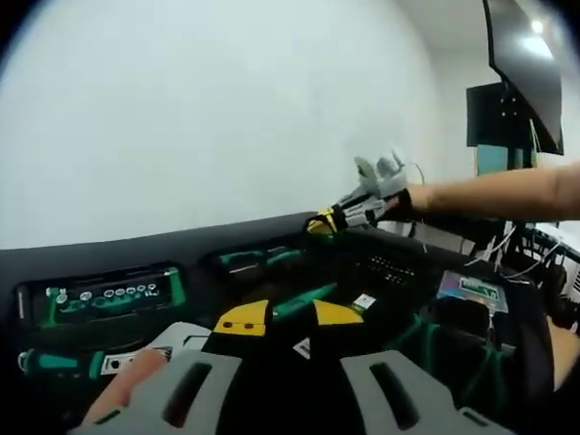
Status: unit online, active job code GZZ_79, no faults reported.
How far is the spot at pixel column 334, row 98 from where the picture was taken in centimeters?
60.2 centimeters

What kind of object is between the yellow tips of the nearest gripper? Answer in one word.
Tool

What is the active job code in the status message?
GZZ_79

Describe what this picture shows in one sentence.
A wide-angle view from a gripper shows a dark work surface with green and black tools in front of a white wall, with an arm reaching in from the right.

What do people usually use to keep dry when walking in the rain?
An umbrella or raincoat

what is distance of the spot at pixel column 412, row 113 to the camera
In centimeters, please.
97.8 centimeters

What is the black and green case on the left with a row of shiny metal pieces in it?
It looks like a socket set in an open case.

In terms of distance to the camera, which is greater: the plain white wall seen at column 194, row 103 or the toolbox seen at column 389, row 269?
the plain white wall

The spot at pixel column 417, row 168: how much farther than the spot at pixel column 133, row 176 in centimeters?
83.5 centimeters

